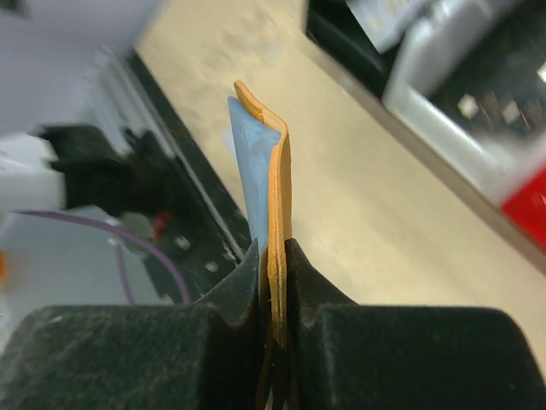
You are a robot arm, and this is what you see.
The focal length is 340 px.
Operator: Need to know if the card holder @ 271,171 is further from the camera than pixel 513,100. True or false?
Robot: false
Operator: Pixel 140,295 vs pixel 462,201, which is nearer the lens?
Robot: pixel 462,201
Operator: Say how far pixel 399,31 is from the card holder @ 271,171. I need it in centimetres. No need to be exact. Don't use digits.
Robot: twenty-six centimetres
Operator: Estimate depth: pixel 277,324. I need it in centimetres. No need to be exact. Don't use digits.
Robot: nine centimetres
